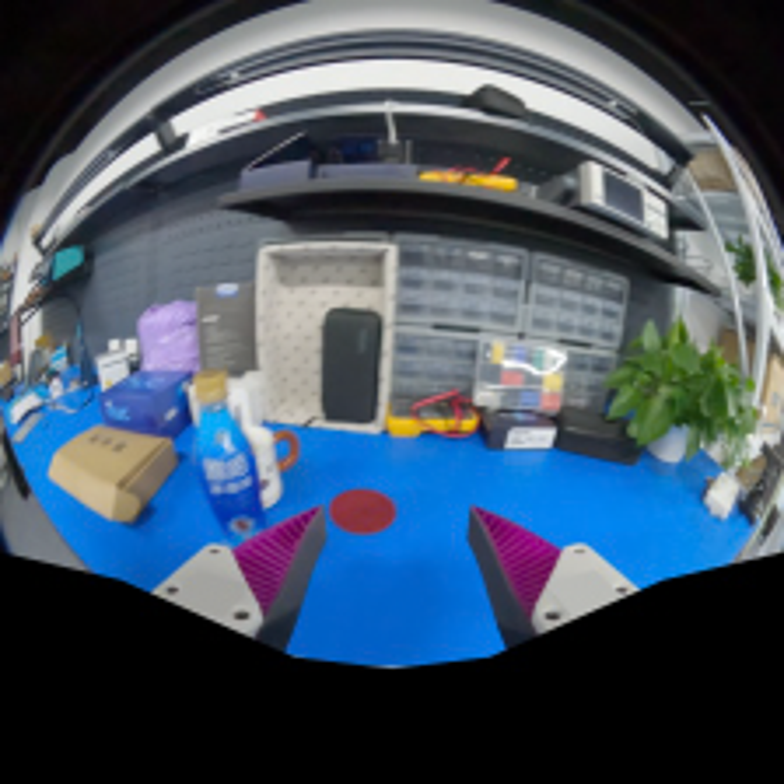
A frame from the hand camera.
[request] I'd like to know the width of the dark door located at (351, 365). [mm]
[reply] About 96 millimetres across.
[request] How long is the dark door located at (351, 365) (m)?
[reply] That's around 0.211 metres.
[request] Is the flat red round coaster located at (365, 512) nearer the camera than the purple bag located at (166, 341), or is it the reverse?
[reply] The flat red round coaster is the nearer one.
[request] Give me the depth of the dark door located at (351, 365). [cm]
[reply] The depth is 54.3 centimetres.
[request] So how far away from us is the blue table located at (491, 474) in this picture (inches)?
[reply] That's 18.9 inches.
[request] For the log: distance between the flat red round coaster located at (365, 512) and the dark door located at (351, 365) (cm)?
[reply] About 26.4 centimetres.
